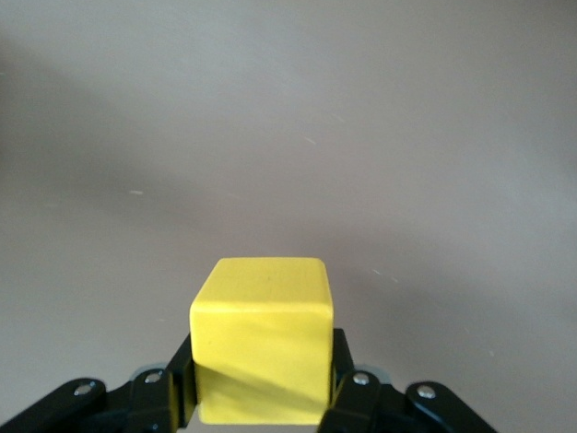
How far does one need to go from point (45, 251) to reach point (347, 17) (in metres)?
0.409

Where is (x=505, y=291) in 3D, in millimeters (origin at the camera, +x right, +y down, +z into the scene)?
(221, 77, 357)

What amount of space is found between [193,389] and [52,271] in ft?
1.213

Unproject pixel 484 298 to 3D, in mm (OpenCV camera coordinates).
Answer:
(201, 85, 361)

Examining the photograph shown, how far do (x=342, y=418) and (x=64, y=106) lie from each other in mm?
411

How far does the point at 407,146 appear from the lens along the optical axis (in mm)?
341

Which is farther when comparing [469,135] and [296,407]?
[469,135]

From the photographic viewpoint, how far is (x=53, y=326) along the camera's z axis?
42.8 cm

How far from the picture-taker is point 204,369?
4.91 inches

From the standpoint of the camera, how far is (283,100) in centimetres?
34.6

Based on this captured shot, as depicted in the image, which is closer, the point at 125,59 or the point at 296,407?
the point at 296,407

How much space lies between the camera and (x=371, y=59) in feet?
1.080

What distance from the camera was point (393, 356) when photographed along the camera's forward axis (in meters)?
0.385

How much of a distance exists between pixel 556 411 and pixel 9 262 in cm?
63.5

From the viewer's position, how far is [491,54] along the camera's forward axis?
12.46 inches

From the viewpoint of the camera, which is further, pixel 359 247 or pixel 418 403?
pixel 359 247

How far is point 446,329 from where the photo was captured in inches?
14.64

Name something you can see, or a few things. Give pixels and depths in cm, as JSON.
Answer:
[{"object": "yellow block", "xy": [262, 336], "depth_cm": 12.1}]
